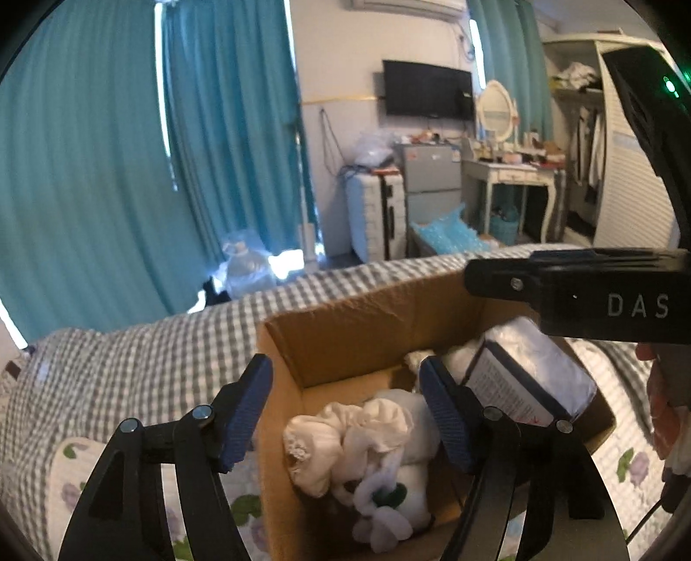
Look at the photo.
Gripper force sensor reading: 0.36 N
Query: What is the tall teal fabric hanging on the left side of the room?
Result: It is a curtain.
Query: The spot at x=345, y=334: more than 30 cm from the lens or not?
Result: No
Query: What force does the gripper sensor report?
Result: 0.36 N
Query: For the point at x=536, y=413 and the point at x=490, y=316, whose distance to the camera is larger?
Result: The point at x=490, y=316
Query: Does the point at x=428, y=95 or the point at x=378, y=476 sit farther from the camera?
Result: The point at x=428, y=95
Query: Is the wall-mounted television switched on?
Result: No, its screen is dark.
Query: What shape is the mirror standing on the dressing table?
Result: Oval
